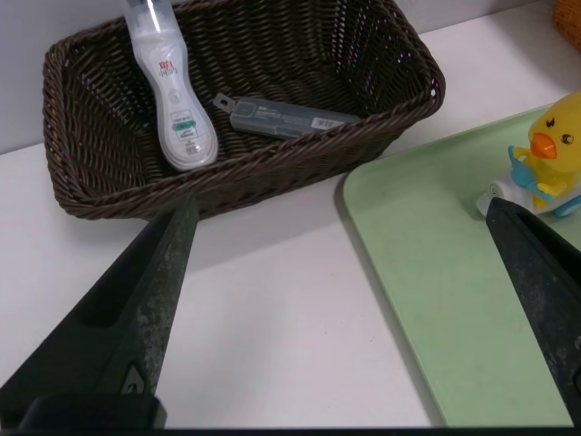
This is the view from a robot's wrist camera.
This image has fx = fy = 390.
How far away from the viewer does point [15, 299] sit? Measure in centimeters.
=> I'd estimate 35.4 cm.
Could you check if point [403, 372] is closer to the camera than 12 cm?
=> no
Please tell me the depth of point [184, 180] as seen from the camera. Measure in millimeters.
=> It's roughly 272 mm from the lens.
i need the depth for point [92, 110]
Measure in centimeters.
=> Close to 35.9 cm.
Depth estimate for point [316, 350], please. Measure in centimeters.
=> About 30.0 cm.
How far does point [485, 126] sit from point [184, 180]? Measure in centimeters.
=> Somewhere around 29.2 cm.
